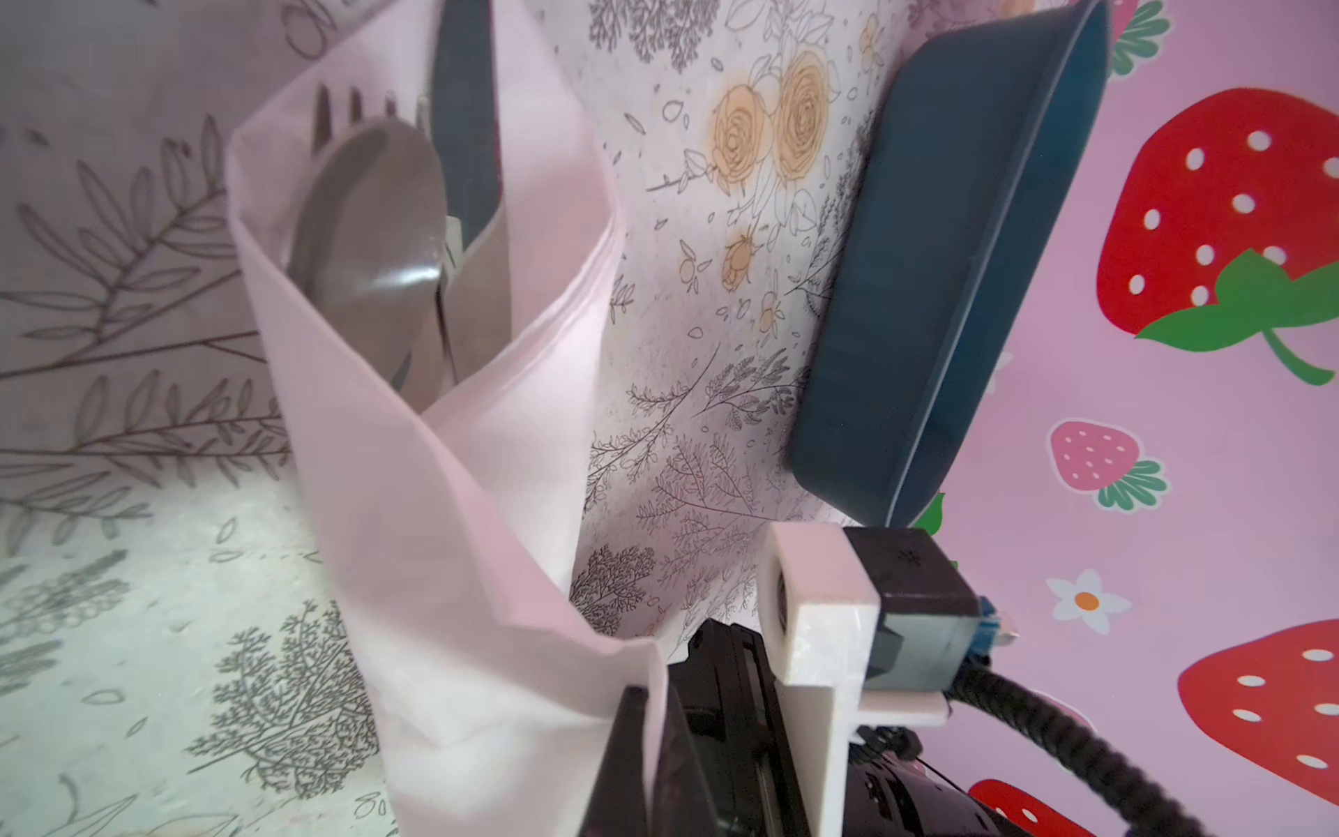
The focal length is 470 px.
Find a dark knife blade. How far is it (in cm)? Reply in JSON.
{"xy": [464, 109], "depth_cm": 9.6}
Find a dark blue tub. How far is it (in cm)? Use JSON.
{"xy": [942, 253], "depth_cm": 19.8}
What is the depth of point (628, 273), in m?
0.144
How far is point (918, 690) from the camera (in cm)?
12.0
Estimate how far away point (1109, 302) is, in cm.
43.5
